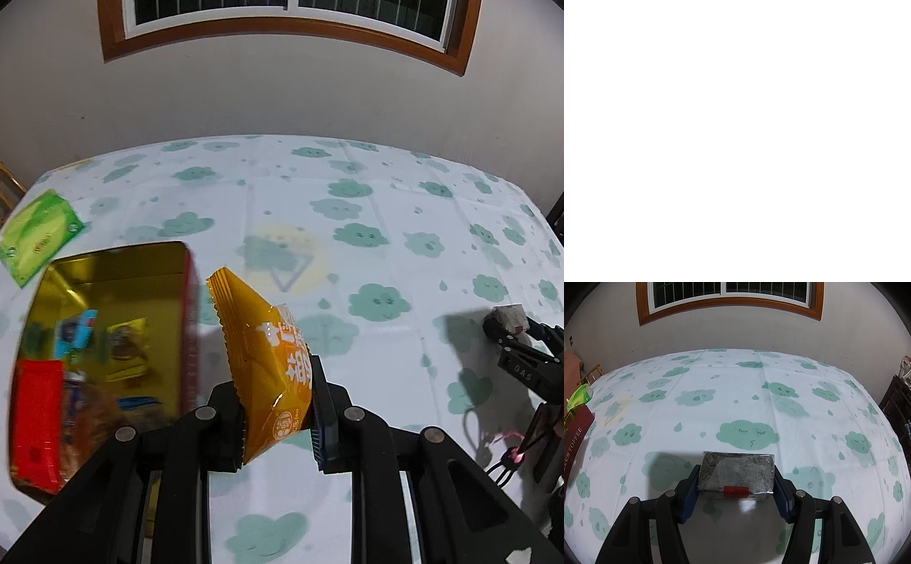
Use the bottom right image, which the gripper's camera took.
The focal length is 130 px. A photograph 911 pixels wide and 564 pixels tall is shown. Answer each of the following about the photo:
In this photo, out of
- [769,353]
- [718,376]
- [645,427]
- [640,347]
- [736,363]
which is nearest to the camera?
[645,427]

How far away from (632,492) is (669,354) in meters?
0.47

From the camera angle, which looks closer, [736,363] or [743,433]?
[743,433]

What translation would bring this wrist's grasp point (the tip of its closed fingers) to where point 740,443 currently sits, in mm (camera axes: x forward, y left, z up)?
(19, -5, 24)

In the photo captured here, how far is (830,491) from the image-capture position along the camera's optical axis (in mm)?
106

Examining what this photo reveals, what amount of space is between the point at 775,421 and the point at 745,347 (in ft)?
3.24

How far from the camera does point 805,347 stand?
2.716 feet

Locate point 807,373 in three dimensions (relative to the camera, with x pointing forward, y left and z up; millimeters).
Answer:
(276, -180, 145)

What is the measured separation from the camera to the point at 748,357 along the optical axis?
0.32 metres

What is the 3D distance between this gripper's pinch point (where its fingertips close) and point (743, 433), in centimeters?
4.4

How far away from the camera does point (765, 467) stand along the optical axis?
0.10 meters

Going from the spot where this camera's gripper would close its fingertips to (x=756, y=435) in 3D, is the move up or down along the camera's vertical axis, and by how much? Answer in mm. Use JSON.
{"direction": "up", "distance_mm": 33}

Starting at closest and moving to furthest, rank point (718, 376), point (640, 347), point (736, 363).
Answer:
point (718, 376), point (736, 363), point (640, 347)

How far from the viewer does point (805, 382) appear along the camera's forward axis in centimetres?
24.4

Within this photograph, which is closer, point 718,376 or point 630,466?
point 630,466

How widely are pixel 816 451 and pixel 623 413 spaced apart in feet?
1.05

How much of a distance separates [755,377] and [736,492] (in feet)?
0.73

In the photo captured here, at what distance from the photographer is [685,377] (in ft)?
0.82

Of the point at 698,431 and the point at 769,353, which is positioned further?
the point at 769,353

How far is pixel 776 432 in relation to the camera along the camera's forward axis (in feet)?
0.52

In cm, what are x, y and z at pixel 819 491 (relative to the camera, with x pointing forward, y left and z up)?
(10.8, -8.8, -6.2)

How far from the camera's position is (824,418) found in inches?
6.91

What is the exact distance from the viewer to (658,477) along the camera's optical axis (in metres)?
0.12

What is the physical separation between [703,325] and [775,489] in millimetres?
1135

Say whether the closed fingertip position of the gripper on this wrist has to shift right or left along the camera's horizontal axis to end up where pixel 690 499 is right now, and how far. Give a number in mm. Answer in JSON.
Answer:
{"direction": "left", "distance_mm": 30}

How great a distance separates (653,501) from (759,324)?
3.675 feet

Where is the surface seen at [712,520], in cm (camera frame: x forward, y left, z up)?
(9.6, 1.9, -7.6)
